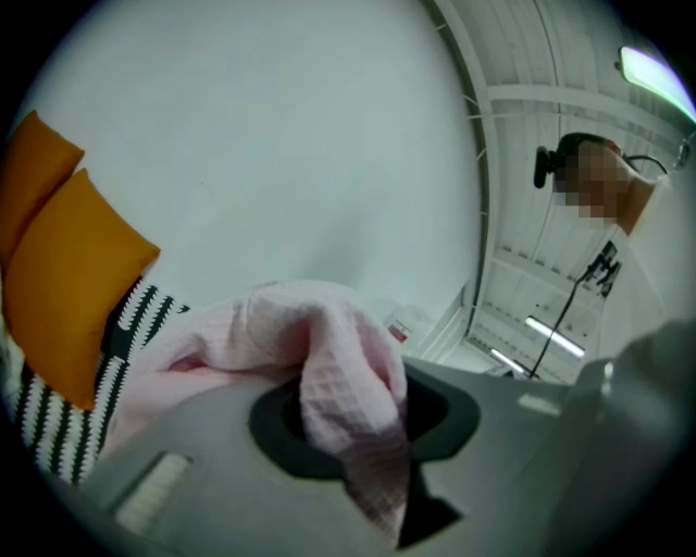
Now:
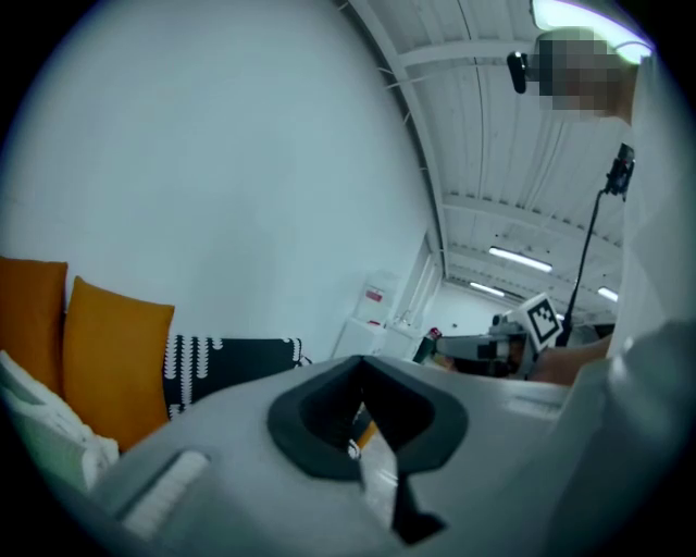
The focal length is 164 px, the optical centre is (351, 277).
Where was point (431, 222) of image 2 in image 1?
[474, 273]
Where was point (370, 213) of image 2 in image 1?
[423, 239]
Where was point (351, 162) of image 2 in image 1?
[421, 175]
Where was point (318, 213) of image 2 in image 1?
[370, 214]
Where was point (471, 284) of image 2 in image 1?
[492, 351]
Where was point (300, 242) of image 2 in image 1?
[339, 239]
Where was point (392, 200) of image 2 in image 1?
[447, 234]
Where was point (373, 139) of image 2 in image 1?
[447, 161]
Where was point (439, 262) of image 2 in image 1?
[467, 319]
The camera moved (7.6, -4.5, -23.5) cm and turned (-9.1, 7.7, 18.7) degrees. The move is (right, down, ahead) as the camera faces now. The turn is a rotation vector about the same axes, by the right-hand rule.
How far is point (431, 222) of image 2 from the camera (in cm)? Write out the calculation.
In image 1: (474, 273)
Lens distortion: too large to triangulate
Depth ≈ 293.8 cm
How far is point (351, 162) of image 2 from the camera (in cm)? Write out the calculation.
In image 1: (421, 175)
Lens distortion: too large to triangulate
Depth ≈ 106.6 cm
